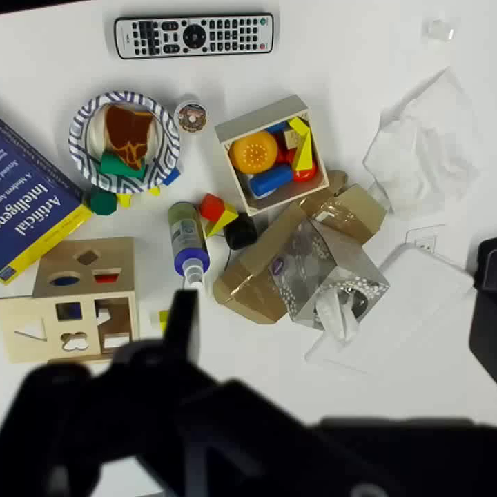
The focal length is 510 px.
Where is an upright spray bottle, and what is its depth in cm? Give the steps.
Position in the image: (186, 237)
Opposite edges: (172, 247), (206, 242)
Apparent size = √((206 - 172)² + (247 - 242)²) = 34 px
Actual size ≈ 4.8 cm
Depth = focal length × actual size / apparent size = 510 × 4.8 / 34 = 72.0 cm
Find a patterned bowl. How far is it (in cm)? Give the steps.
Position in the image: (83, 130)
Opposite edges: (68, 142), (179, 142)
Apparent size = 179 - 68 = 111 px
Actual size ≈ 14.5 cm
Depth = focal length × actual size / apparent size = 510 × 14.5 / 111 = 66.6 cm
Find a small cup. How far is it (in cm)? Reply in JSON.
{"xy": [193, 115], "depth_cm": 69.2}
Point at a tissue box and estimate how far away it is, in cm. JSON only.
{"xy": [308, 262], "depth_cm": 79.2}
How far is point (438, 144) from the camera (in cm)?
85.6
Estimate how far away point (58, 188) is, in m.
0.685
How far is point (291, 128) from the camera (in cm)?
73.9
